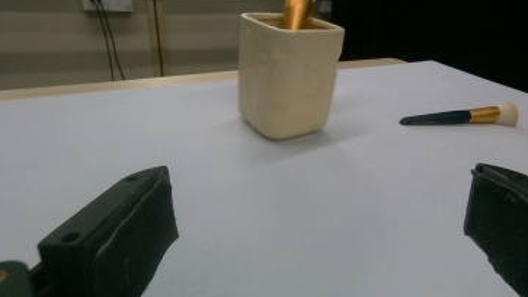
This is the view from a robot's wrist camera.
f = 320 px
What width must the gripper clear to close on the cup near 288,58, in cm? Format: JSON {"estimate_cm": 9.4}
